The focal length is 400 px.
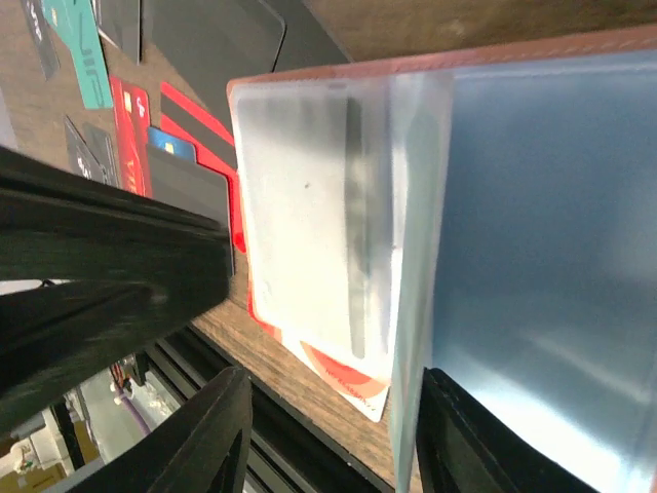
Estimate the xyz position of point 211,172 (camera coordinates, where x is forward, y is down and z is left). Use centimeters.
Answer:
(19.2, -3.6, 5.5)

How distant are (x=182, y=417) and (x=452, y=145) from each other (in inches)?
3.29

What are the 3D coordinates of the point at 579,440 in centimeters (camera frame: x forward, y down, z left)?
(9.8, 4.8, -6.3)

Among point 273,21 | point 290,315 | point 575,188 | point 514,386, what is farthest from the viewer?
point 290,315

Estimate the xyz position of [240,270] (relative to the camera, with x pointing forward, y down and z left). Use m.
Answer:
(0.200, 0.012, 0.043)

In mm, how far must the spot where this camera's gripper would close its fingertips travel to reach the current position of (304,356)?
87

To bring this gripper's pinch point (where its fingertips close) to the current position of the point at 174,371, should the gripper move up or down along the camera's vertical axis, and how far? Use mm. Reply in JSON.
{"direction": "down", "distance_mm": 65}

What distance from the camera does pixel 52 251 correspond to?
0.208ft

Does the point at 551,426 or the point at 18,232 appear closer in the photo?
the point at 18,232

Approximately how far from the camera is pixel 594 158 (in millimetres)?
79

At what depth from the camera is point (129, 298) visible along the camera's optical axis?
0.265 feet

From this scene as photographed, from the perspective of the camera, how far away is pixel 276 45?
137mm

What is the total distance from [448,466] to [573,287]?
4.8 cm

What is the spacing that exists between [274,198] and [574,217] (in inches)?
3.55

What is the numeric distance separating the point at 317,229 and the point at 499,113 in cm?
6.3

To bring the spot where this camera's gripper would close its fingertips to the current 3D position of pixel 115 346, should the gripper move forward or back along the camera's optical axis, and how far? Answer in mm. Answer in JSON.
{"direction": "back", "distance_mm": 17}

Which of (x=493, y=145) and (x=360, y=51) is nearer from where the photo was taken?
(x=493, y=145)

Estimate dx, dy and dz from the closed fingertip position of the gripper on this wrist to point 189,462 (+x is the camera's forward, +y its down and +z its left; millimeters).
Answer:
(-35, -2, 22)

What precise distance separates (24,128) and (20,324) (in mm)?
512

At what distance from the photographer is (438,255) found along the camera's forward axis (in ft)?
0.363

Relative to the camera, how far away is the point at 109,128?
0.895ft

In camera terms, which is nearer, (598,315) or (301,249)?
(598,315)

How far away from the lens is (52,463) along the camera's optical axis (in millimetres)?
1161

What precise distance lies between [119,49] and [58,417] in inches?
51.04

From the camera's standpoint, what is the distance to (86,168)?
33.5 cm

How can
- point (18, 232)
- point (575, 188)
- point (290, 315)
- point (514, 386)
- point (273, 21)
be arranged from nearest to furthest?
point (18, 232) → point (575, 188) → point (514, 386) → point (273, 21) → point (290, 315)

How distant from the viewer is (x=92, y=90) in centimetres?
27.3
